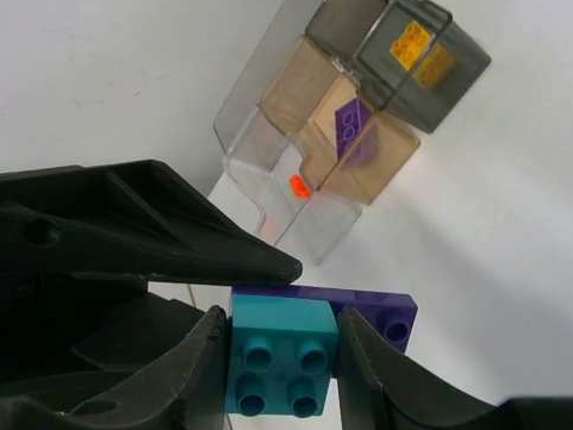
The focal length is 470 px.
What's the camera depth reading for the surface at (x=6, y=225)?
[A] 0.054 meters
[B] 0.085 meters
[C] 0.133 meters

C

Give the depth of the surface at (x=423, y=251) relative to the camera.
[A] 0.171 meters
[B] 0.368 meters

B

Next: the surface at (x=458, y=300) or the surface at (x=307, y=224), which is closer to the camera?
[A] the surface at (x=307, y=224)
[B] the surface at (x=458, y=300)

B

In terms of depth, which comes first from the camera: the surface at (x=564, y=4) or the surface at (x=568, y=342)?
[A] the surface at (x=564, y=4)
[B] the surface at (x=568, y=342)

B

